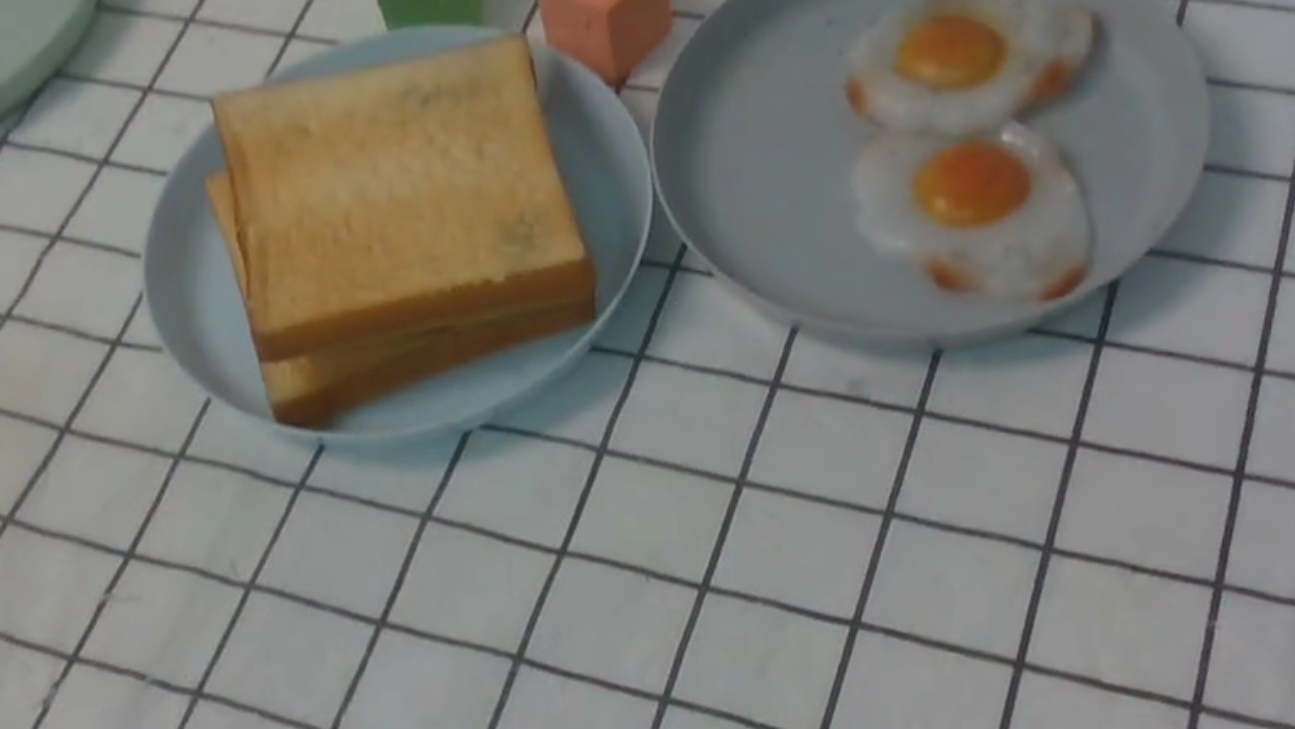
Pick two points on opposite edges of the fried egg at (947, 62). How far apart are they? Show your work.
Actual size ~ 8.1 cm
Endpoints: (850, 59), (1081, 67)
Apparent size = sqrt((1081 - 850)**2 + (67 - 59)**2) = 231 px
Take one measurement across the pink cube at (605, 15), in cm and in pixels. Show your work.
Actual size ~ 5.0 cm
Endpoints: (541, 15), (672, 15)
Apparent size = 672 - 541 = 131 px
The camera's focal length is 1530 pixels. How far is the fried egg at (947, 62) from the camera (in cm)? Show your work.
Distance from the camera = focal length * actual size / apparent size = 1530 * 8.1 / 231 = 53.6 cm
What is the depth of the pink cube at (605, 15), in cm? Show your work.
Distance from the camera = focal length * actual size / apparent size = 1530 * 5.0 / 131 = 58.4 cm
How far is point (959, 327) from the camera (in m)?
0.494
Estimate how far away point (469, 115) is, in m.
0.542
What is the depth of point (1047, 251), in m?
0.513
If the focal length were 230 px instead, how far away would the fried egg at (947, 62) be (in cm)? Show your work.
Distance from the camera = focal length * actual size / apparent size = 230 * 8.1 / 231 = 8.1 cm
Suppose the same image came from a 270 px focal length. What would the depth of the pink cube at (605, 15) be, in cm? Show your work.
Distance from the camera = focal length * actual size / apparent size = 270 * 5.0 / 131 = 10.3 cm
